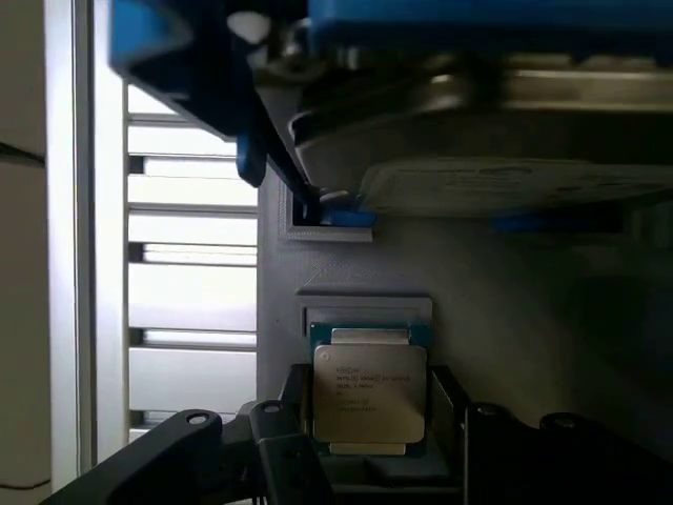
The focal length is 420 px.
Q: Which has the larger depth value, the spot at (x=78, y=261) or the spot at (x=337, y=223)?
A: The spot at (x=78, y=261).
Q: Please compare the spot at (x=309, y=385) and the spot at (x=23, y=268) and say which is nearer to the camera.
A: The spot at (x=309, y=385).
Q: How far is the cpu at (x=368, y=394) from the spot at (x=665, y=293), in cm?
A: 14.0 cm.
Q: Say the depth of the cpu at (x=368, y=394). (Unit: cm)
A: 13.9 cm.
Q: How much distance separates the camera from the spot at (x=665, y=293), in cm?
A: 17.7 cm.
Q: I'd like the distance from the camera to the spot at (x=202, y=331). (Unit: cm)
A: 18.9 cm.
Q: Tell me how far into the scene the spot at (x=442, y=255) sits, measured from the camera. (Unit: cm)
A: 17.9 cm.
